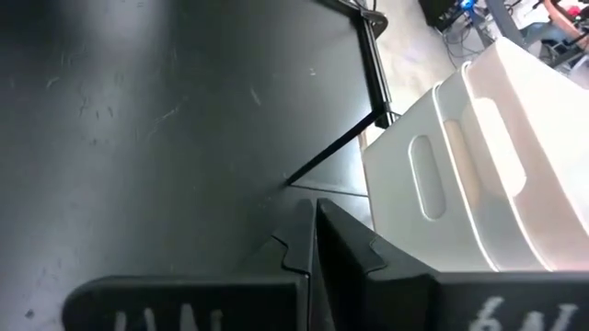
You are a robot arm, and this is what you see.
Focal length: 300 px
the depth at point (246, 272)?
A) 6.0 cm
B) 3.5 cm
A
the depth at point (92, 42)?
A) 34.5 cm
B) 19.5 cm
A
the depth at point (155, 211)?
A) 30.2 cm
B) 57.3 cm
A
the depth at point (555, 48)?
A) 159.4 cm
B) 273.1 cm
B
the depth at point (167, 14)?
A) 29.8 cm
B) 41.9 cm
B
the depth at point (176, 247)?
A) 46.3 cm
B) 29.7 cm
B
What's the camera's distance to point (171, 27)?
A) 28.2 cm
B) 41.2 cm
B
